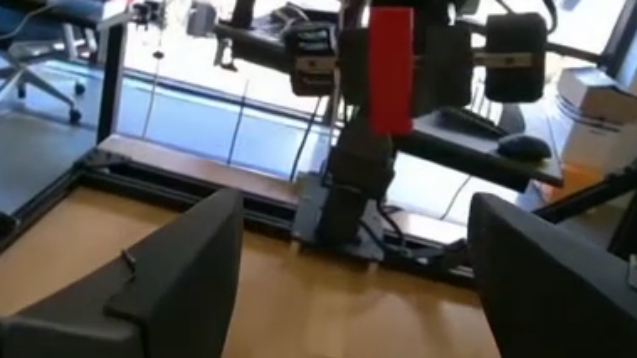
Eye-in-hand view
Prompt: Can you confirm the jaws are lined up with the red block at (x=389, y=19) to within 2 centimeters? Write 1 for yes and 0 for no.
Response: 0

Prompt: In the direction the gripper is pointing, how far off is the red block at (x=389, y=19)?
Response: 9.1 inches in the pointing direction.

